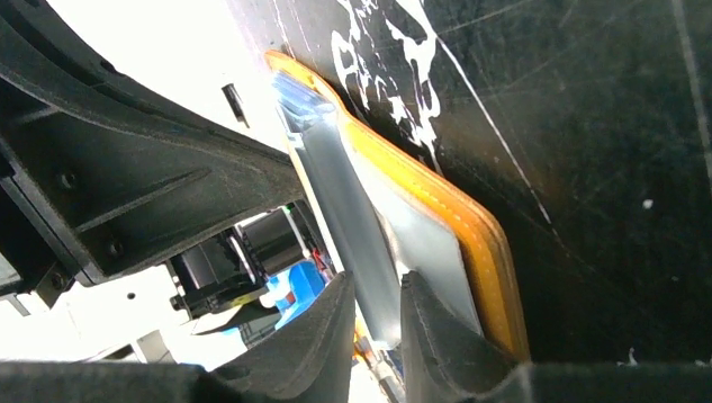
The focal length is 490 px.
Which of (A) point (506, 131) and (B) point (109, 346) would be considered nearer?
(A) point (506, 131)

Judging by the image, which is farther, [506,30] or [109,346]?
[109,346]

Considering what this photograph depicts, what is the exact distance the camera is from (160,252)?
185mm

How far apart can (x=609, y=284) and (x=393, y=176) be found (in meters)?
0.053

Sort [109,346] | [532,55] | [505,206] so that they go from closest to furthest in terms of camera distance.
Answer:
1. [532,55]
2. [505,206]
3. [109,346]

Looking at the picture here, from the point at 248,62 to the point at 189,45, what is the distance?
391 mm

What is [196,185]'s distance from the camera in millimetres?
183

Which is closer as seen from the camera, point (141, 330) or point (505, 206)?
point (505, 206)

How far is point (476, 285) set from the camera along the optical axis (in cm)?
9.2

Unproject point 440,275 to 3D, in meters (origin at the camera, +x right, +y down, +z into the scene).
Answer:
(0.019, 0.016, 0.107)

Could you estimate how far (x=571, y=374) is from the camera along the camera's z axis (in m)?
0.032

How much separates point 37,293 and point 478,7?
16.5 centimetres

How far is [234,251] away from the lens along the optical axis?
47.9 centimetres

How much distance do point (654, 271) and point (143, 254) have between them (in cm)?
17.6

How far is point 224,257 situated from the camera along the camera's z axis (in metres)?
0.472

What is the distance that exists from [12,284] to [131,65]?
0.564 meters

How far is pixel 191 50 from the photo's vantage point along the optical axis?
2.213 feet

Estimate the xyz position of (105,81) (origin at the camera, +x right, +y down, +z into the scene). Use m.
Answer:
(-0.086, -0.041, 0.174)

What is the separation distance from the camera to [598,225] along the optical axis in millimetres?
57

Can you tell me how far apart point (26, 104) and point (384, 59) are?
0.126 m

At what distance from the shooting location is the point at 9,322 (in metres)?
0.411

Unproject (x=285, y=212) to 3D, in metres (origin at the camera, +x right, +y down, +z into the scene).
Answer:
(-0.072, 0.011, 0.510)

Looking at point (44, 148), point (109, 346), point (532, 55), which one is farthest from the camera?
point (109, 346)
